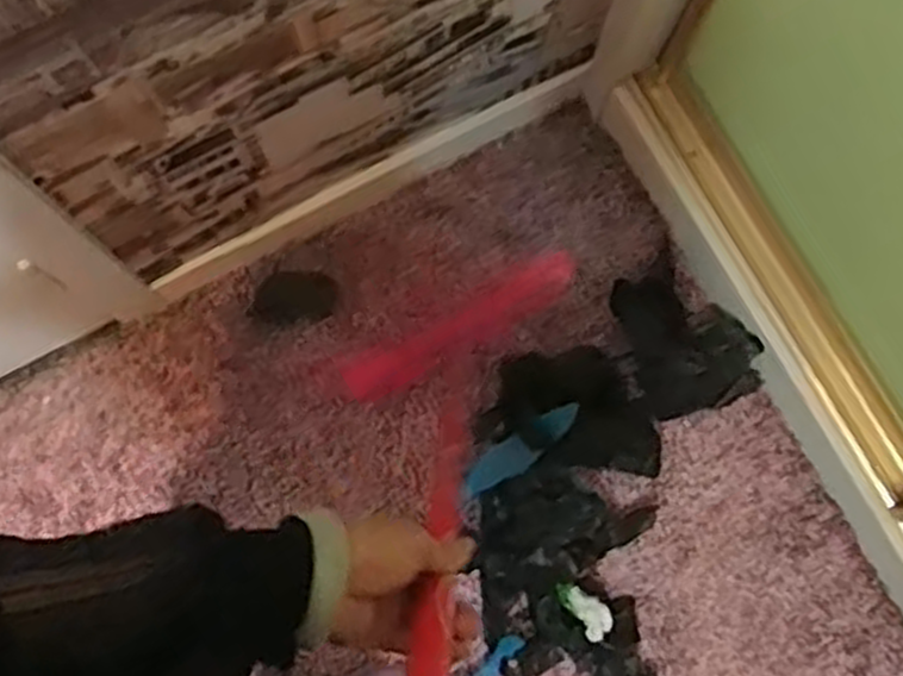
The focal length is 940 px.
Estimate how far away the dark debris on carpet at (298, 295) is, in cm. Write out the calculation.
Endpoints: (253, 299), (339, 298)
True span ≈ 11.7 cm
Span in the image = √((339 - 253)² + (299 - 298)²) = 86 px
Distance from the camera = focal length × true span / span in the image = 940 × 11.7 / 86 = 127.9 cm
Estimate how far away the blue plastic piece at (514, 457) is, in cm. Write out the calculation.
Endpoints: (462, 487), (577, 414)
True span ≈ 17.4 cm
Span in the image = √((577 - 462)² + (487 - 414)²) = 136 px
Distance from the camera = focal length × true span / span in the image = 940 × 17.4 / 136 = 120.3 cm
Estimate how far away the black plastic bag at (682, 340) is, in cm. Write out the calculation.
Endpoints: (659, 252), (757, 389)
True span ≈ 22.5 cm
Span in the image = √((757 - 659)² + (389 - 252)²) = 168 px
Distance from the camera = focal length × true span / span in the image = 940 × 22.5 / 168 = 125.9 cm
